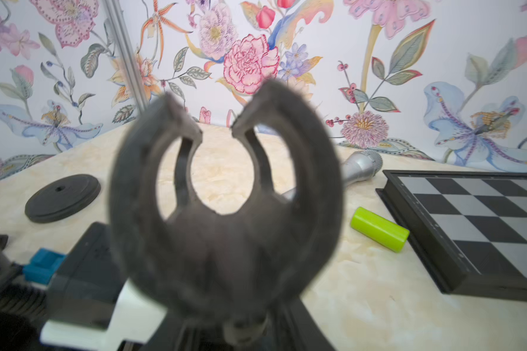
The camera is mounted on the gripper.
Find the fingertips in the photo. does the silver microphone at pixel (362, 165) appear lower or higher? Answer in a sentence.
In the photo, the silver microphone at pixel (362, 165) appears higher than the fingertips.
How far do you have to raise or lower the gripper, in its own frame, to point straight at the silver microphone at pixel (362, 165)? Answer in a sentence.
In the gripper frame, the vertical correction needed to align with the silver microphone at pixel (362, 165) is 6.1 cm down.
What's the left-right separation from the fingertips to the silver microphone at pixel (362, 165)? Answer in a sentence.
The TCP must translate sideways to align with the silver microphone at pixel (362, 165), by 21.1 cm to the right.
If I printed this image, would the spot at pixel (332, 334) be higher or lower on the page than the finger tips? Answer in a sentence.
The spot at pixel (332, 334) is lower in the image.
